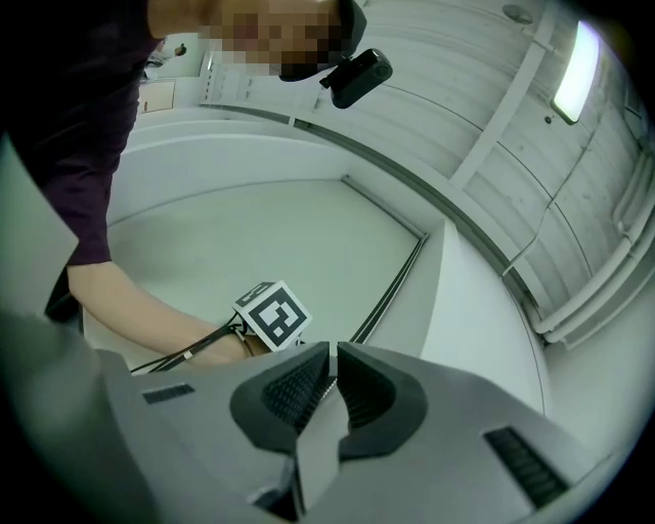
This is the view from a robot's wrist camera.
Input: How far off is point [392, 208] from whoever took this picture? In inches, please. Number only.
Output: 41.6
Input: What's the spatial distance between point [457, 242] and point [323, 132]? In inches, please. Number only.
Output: 67.3
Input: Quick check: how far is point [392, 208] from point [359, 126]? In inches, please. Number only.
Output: 36.7
